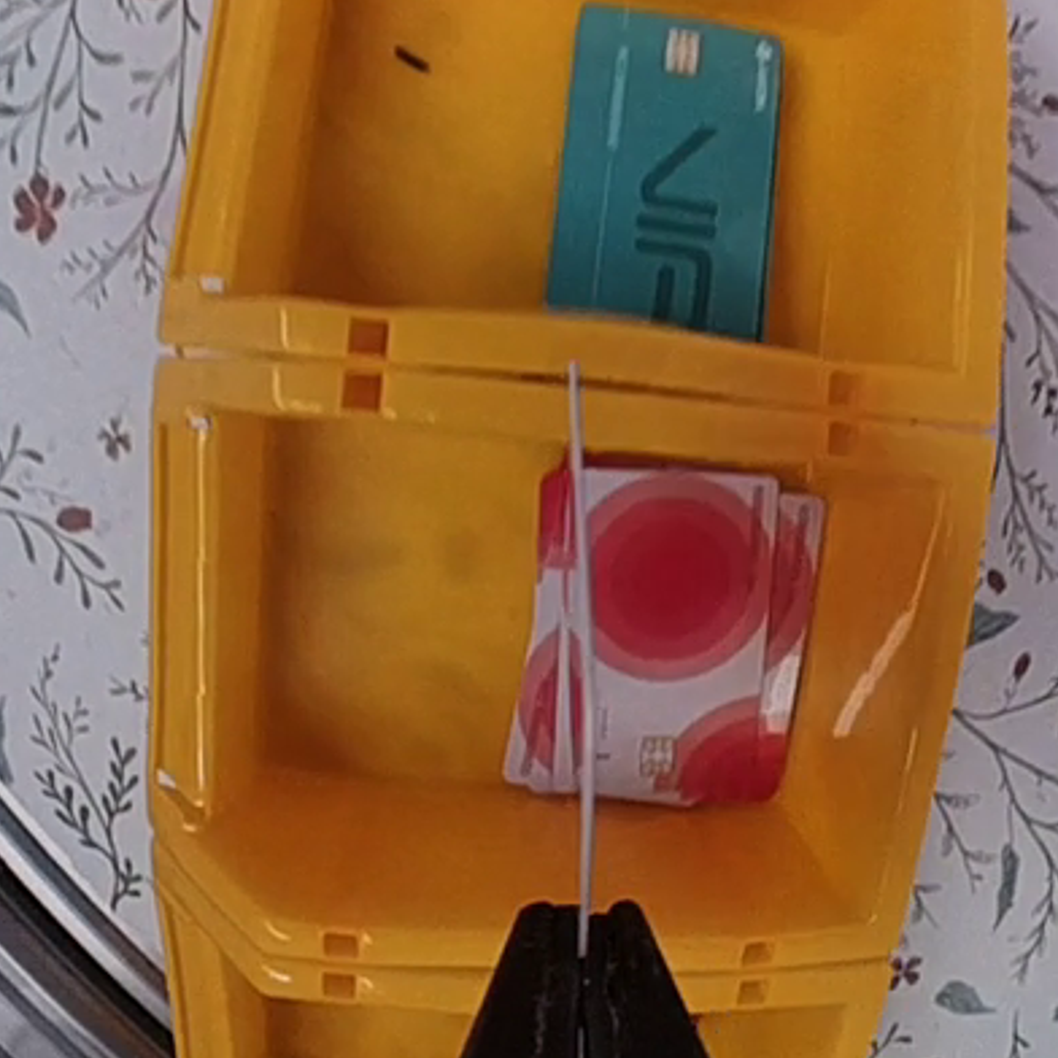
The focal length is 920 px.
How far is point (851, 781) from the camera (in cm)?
20.0
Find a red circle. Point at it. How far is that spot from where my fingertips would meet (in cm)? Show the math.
Where the fingertips would meet: at (580, 938), depth ≈ 9.3 cm
Red circle: at (681, 546), depth ≈ 22.9 cm
Ahead = object depth - fingertip depth = 22.9 - 9.3 = 13.6 cm
Right of the fingertips ≈ 2.7 cm
Down from the fingertips ≈ -3.3 cm
Total distance = √(ahead² + right² + down²) = √(13.6² + 2.7² + (-3.3)²) = 14.3 cm
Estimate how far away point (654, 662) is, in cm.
23.1
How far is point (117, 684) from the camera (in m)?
0.232
